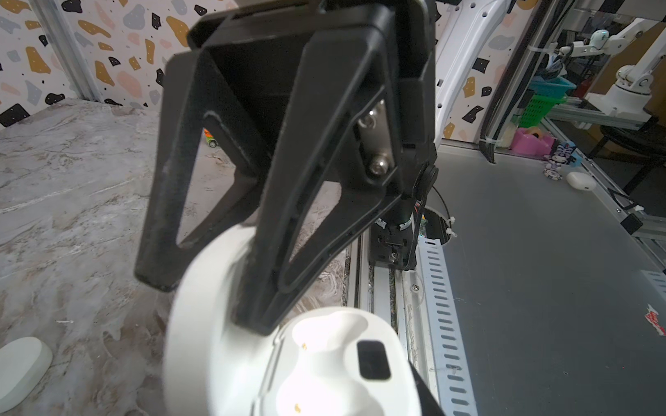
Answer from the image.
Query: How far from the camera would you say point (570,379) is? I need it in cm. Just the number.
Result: 31.4
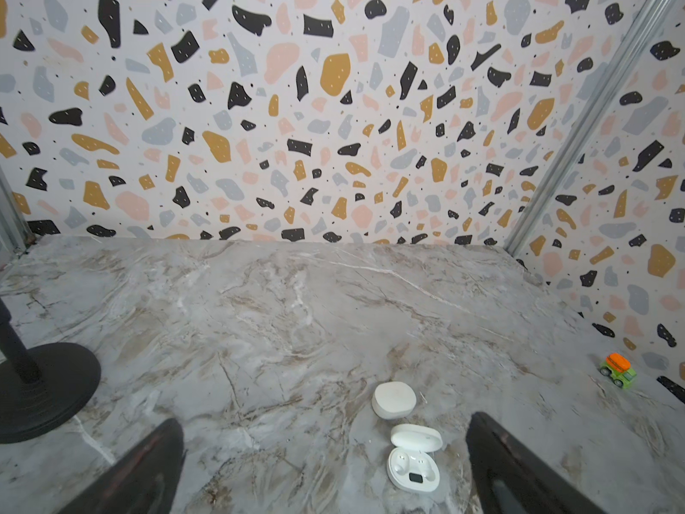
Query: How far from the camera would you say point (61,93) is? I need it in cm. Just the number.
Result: 43.9
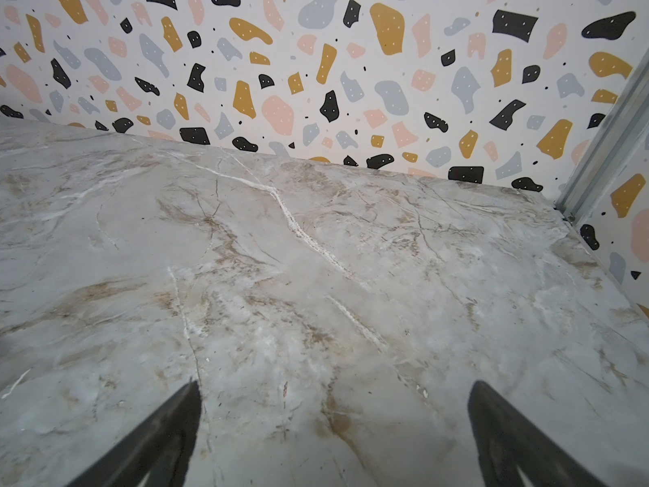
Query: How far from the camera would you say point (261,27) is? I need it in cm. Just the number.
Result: 40.7
